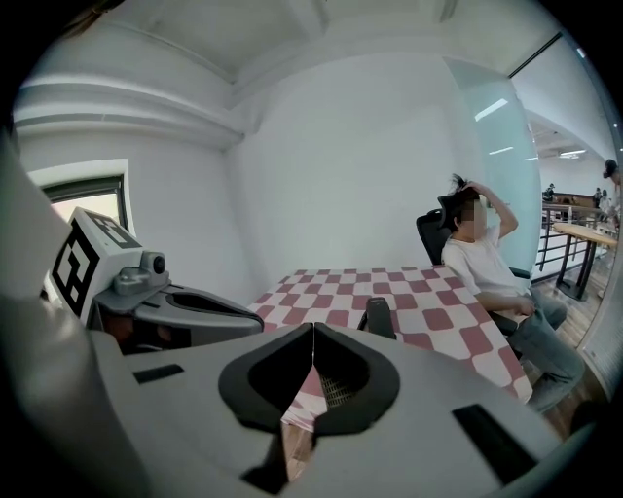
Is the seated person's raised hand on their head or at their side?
On their head
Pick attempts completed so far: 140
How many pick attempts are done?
140 pick attempts have been completed.
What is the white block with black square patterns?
A fiducial marker cube
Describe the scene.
A fisheye view shows a gripper in front of a table with a red and white checkered covering in a white-walled room. A person in a white T-shirt sits in a black chair on the right, with a hand on their head. Beyond the glass panel on the right are railings, a wooden table and other people.
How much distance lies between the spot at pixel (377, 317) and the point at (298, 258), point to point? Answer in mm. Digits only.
1161
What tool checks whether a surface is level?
A spirit level
